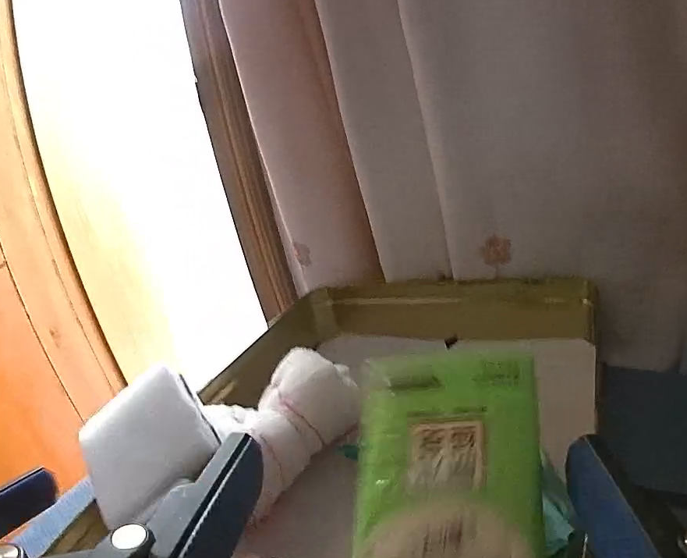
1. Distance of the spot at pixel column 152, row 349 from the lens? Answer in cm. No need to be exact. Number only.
113
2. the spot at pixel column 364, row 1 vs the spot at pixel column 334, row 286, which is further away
spot at pixel column 334, row 286
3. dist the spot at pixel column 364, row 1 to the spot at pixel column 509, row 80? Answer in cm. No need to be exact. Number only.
8
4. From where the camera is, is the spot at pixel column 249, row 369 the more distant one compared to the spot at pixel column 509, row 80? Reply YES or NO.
YES
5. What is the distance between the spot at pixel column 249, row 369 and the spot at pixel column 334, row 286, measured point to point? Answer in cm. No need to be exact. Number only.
9
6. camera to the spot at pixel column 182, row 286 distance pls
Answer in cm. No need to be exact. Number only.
112
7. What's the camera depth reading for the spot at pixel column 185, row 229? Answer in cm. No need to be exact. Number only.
101
